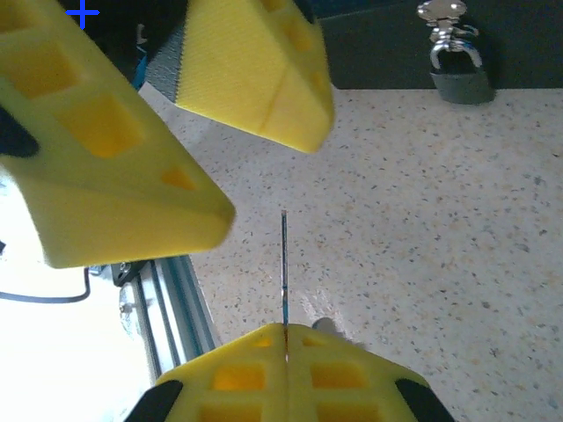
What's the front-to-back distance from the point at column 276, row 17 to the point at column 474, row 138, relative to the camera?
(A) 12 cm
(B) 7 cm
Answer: A
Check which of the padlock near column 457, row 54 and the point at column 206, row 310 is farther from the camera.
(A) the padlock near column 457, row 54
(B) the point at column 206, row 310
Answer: B
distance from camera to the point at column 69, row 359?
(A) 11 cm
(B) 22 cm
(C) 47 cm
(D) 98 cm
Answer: C
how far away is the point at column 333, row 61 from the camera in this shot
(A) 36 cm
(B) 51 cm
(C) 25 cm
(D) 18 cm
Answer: C
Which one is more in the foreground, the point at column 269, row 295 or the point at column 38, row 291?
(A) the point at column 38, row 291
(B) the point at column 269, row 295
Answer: B
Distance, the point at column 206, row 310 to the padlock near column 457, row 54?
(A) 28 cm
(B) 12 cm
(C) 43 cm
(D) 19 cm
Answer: A
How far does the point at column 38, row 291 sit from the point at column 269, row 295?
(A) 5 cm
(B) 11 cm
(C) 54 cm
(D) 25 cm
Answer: C
